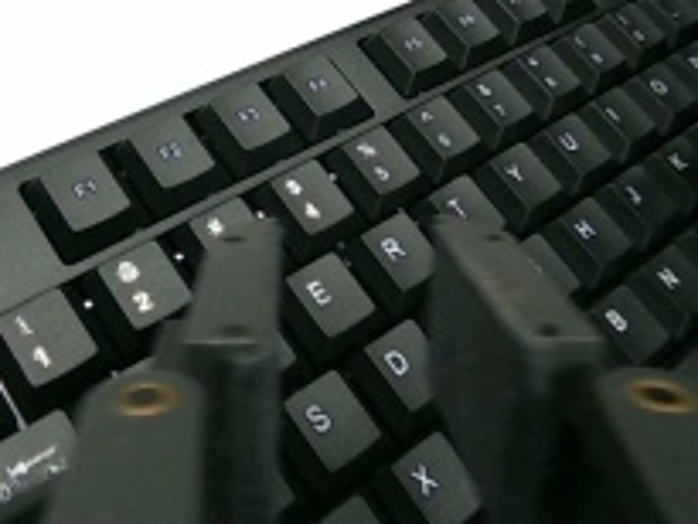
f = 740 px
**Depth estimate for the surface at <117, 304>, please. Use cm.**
Roughly 12.6 cm.

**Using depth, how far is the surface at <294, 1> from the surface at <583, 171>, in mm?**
Roughly 92 mm.

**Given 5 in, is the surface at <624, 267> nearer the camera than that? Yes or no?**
No.

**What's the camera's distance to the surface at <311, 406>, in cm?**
Roughly 12.9 cm.

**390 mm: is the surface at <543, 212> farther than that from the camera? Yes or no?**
No.

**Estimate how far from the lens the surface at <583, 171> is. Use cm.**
Roughly 17.3 cm.

